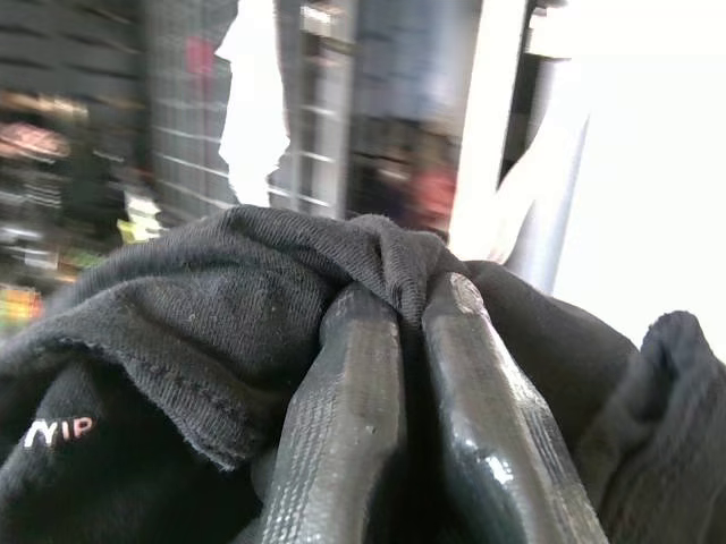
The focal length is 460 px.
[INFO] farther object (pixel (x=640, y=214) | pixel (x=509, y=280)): pixel (x=640, y=214)
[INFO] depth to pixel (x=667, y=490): 74 millimetres
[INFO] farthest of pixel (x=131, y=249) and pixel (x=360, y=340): pixel (x=131, y=249)
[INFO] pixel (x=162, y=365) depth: 69 millimetres
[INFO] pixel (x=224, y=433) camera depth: 69 millimetres
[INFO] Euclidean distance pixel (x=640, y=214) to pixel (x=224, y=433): 733 millimetres
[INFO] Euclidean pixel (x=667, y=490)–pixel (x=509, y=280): 49 millimetres
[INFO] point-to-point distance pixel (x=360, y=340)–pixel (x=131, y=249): 54 millimetres
